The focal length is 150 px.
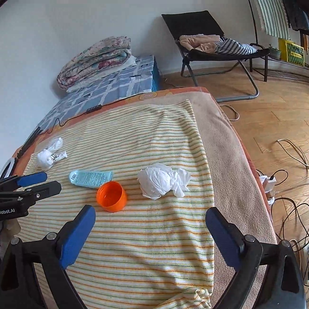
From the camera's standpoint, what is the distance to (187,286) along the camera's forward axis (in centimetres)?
11.2

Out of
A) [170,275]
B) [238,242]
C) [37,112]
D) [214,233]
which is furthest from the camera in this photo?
[37,112]

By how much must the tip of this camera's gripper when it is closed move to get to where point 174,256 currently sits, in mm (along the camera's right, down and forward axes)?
(29, 77, 20)

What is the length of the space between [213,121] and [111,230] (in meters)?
0.29

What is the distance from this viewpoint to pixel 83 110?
2.085ft

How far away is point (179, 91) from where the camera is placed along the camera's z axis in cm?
46.0

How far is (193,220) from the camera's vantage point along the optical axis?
17.3 centimetres

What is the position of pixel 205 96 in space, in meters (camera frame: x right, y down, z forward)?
(0.146, -0.166, 0.377)

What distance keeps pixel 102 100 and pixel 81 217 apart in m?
0.67

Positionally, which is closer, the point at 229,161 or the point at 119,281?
the point at 119,281

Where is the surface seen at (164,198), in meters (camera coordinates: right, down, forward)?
(0.015, 0.064, 0.203)

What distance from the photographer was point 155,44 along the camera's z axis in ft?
4.19

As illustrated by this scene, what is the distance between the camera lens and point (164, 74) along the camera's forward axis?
153.4 centimetres

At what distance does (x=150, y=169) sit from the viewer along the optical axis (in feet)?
0.66

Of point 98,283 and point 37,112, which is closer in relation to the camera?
point 98,283

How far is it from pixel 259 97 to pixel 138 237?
47.47 inches

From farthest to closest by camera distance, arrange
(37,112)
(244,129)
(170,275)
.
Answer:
(37,112) > (244,129) > (170,275)

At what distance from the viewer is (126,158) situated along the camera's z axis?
10.66 inches

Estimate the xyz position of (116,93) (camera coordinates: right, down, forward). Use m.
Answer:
(-0.174, -0.288, 0.632)

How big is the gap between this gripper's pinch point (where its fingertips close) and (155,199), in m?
0.08

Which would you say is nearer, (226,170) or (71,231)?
(71,231)

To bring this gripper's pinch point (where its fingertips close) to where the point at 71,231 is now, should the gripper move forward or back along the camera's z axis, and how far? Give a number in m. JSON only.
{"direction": "back", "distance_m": 0.057}

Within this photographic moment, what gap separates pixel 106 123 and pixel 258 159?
2.048 ft

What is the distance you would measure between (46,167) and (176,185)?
34.2 cm

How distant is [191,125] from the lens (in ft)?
0.95

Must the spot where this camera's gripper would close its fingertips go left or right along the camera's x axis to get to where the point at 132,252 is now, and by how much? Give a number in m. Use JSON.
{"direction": "left", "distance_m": 0.023}

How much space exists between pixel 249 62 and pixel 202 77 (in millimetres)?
700
